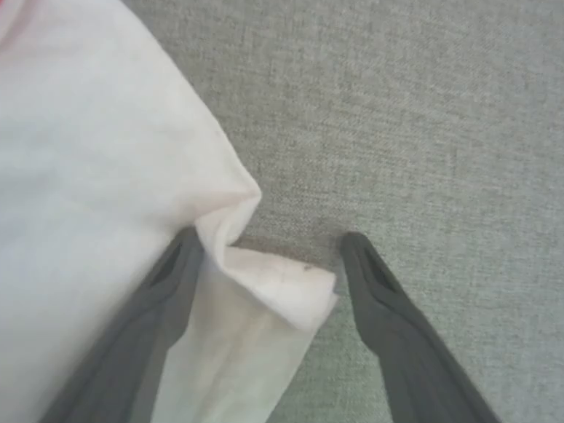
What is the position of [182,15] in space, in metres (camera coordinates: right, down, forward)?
(-0.025, -0.049, 0.087)

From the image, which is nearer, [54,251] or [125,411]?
[125,411]

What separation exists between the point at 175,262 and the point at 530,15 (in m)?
0.141

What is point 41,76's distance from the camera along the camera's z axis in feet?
0.250

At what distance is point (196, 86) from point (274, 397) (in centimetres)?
8.5

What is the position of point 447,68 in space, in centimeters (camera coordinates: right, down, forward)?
(5.1, -4.4, 11.2)

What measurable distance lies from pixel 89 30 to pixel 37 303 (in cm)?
6.5

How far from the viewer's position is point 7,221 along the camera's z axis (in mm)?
78

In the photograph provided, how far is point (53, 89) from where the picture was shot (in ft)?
0.253

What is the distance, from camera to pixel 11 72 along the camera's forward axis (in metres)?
0.075

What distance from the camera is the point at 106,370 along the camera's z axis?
61mm

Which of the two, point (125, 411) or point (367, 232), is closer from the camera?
point (125, 411)

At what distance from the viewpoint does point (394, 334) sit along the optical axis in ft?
0.243

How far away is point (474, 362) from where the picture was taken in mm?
121

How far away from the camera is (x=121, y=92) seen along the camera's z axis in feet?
0.267

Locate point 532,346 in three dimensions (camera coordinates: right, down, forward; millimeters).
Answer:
(87, 47, 129)

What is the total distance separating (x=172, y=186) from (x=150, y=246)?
16 mm

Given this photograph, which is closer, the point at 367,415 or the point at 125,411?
the point at 125,411

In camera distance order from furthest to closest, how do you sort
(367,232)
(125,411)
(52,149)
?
(367,232), (52,149), (125,411)

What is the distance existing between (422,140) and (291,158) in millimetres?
41

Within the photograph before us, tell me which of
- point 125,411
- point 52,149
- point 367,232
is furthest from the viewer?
point 367,232

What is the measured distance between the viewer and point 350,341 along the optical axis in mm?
104

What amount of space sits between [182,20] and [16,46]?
1.52 inches
